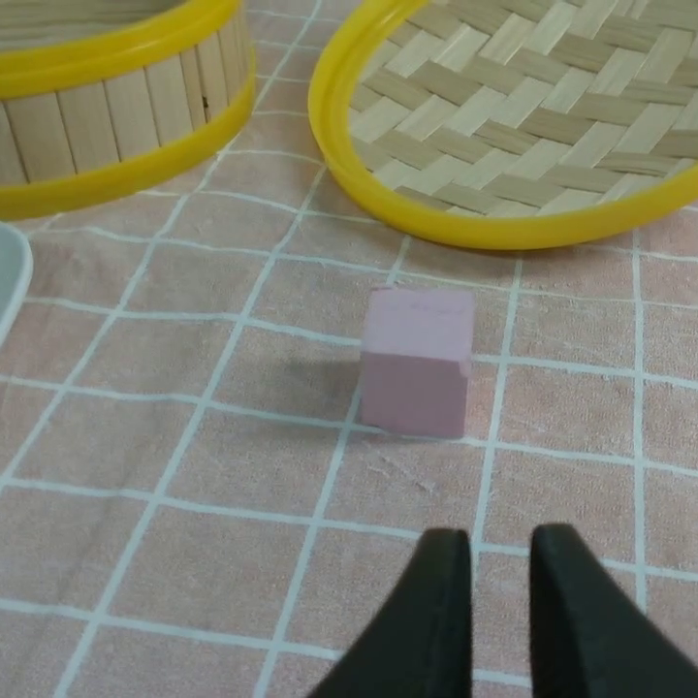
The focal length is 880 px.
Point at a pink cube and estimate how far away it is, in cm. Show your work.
Pixel: (420, 321)
Edges: (411, 434), (421, 289)
Apparent size = sqrt((421 - 411)**2 + (434 - 289)**2) = 145 px
Real size ~ 4.7 cm
Distance = focal length * real size / apparent size = 880 * 4.7 / 145 = 28.5 cm
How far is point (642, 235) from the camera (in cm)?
37.6
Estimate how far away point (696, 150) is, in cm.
35.9
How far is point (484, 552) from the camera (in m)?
0.253
